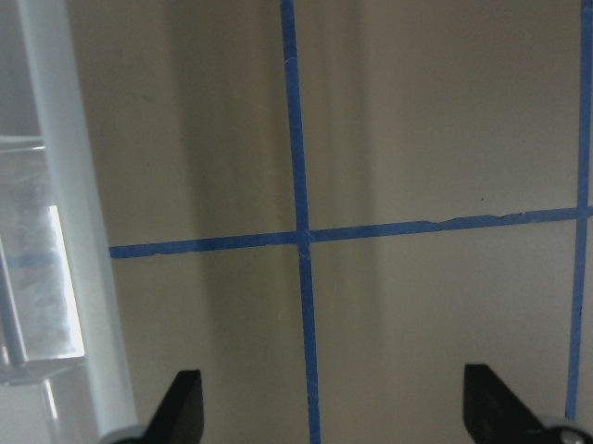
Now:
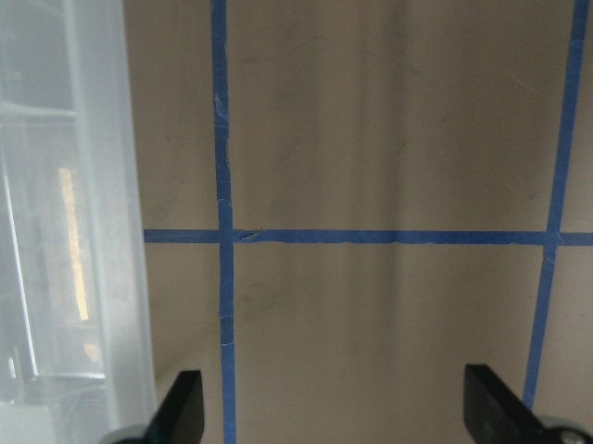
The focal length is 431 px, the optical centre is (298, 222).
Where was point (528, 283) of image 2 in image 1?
[290, 279]
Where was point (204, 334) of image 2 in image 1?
out of view
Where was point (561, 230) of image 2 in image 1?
[310, 229]
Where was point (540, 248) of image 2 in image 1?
[294, 246]
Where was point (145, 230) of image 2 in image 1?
out of view
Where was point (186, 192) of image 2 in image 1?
out of view
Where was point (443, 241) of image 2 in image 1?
[203, 249]
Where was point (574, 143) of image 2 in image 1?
[306, 150]
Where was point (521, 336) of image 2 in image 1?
[293, 328]
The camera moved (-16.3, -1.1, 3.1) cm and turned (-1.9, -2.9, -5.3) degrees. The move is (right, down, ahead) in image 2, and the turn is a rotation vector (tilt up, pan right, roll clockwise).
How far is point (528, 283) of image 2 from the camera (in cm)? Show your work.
Same point in image 1: (290, 279)
Lens distortion: small
With the camera's turn undone = (290, 279) rotated by (1.9, 2.9, 5.3) degrees = (307, 265)
Disparity in x = 307 - 528 = -221 px
Pixels from centre = 307 - 298 = 9 px
Depth = (focal length × move right - pixels from centre × move ahead) / disparity = (431 × (-16.3) - 9 × 3.1) / (-221) = (-7025.3 - 27.9) / (-221) = -7053.2 / (-221) = 31.9 cm
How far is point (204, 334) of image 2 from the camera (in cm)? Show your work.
Same point in image 1: out of view, so can't triangulate
Depth by eye ≈ 32.2 cm
